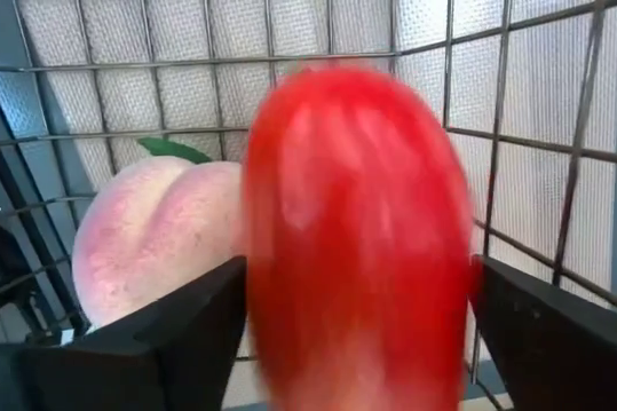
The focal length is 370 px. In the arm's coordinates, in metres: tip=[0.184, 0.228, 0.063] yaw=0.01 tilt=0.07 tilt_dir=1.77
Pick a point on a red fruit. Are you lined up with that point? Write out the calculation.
Red fruit: at (349, 229)
Going straight down, the gripper lands at: (358, 270)
Offset right in the image ≈ -0.004 m
Offset up in the image ≈ 0.020 m
Image right, in the arm's axes = (cos(yaw), sin(yaw)) = (cos(0.01), sin(0.01)) = (1.000, 0.010)
Image up, in the arm's axes = (-sin(yaw), cos(yaw)) = (-0.010, 1.000)
Move = offset right × image right + offset up × image up = -0.004 × (1.000, 0.010) + 0.020 × (-0.010, 1.000) = (-0.004, 0.020) m
Target = tip + move = (0.184, 0.228) + (-0.004, 0.020) = (0.180, 0.248) m
Length of the move = √((-0.004)² + 0.020²) = 0.02040 m
Lined up (within 0.02 m)? 0.02040 ≥ 0.02, so no
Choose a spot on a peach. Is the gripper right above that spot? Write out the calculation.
Peach: at (157, 239)
Going straight down, the gripper lands at: (358, 270)
Offset right in the image ≈ -0.062 m
Offset up in the image ≈ 0.007 m
Image right, in the arm's axes = (cos(yaw), sin(yaw)) = (cos(0.01), sin(0.01)) = (1.000, 0.010)
Image up, in the arm's axes = (-sin(yaw), cos(yaw)) = (-0.010, 1.000)
Move = offset right × image right + offset up × image up = -0.062 × (1.000, 0.010) + 0.007 × (-0.010, 1.000) = (-0.062, 0.006) m
Target = tip + move = (0.184, 0.228) + (-0.062, 0.006) = (0.122, 0.234) m
Length of the move = √((-0.062)² + 0.006²) = 0.062 m
Lined up (within 0.02 m)? 0.062 ≥ 0.02, so no
